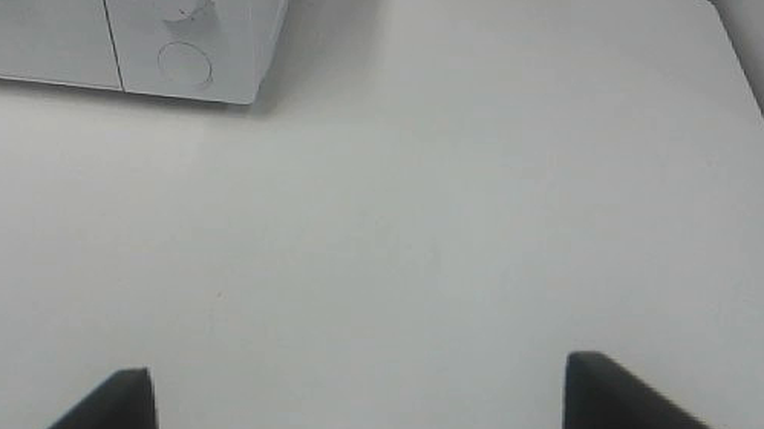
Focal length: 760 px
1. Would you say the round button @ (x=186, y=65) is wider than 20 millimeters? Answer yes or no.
yes
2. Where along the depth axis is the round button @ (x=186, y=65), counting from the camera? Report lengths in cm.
That's 51.4 centimeters.
